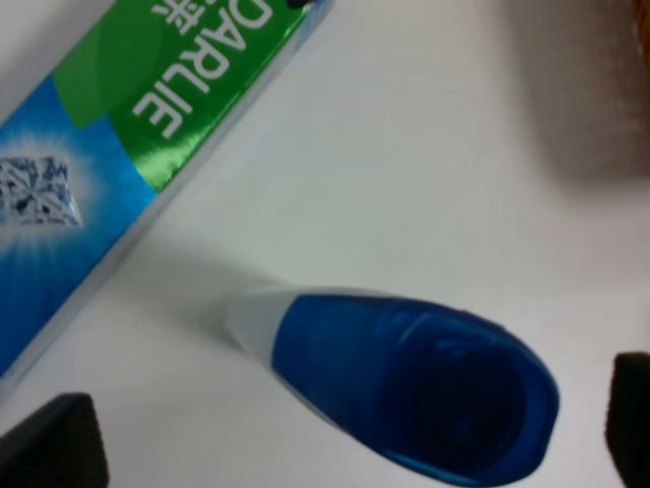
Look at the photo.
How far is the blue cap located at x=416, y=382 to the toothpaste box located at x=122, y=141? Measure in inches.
About 6.0 inches, straight-line.
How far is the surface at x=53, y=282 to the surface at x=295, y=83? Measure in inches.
About 5.3 inches, straight-line.
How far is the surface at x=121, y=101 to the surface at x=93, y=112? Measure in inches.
About 0.4 inches, straight-line.
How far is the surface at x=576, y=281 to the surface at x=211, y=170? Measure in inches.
About 7.3 inches, straight-line.
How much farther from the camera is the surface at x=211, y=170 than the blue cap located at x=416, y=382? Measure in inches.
Just about 6.1 inches.
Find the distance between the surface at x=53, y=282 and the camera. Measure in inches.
Looks like 8.3 inches.
